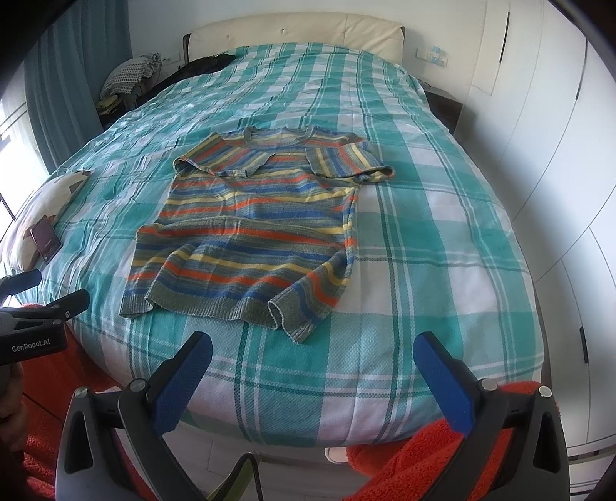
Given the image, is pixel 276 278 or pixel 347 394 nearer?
pixel 347 394

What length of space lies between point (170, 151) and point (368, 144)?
1.621 feet

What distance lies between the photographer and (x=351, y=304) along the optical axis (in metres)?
0.271

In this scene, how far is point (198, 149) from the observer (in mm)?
440

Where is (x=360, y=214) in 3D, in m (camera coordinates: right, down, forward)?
(0.077, -0.078, 0.358)

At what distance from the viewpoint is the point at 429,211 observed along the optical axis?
14.34 inches

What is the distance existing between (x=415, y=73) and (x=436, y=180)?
5.367 feet

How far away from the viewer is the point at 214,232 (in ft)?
1.031

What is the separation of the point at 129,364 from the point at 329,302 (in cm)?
29.4

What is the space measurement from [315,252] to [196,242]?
17.0 centimetres

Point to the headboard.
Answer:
(296, 32)

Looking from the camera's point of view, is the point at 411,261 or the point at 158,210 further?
the point at 158,210

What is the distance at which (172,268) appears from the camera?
27.5cm

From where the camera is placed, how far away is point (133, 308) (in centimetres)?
25.1

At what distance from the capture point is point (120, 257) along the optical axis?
0.995 ft

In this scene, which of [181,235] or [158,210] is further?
[158,210]

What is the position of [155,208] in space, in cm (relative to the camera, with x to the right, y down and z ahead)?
(-29.7, -10.6, 37.0)

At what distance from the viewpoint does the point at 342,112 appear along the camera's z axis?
0.610m
